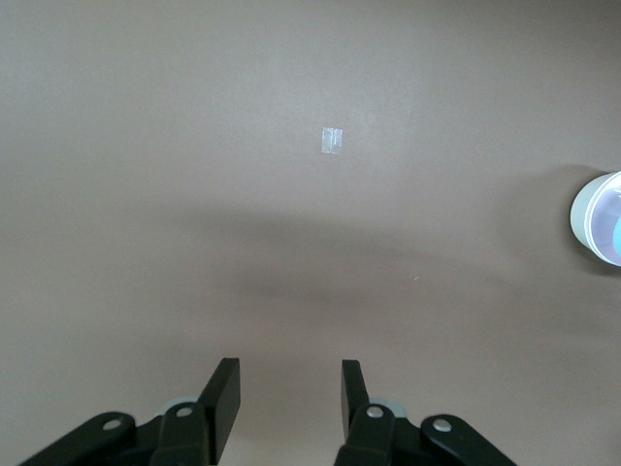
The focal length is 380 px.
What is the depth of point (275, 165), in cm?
46.6
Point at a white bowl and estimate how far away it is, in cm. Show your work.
Location: (596, 208)
Edge pixels: (595, 179), (595, 254)
Apparent size = 254 − 179 = 75 px
Actual size ≈ 9.1 cm
Depth = focal length × actual size ÷ apparent size = 380 × 9.1 ÷ 75 = 46.1 cm
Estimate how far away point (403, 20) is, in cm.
43.2
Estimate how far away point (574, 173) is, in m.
0.47
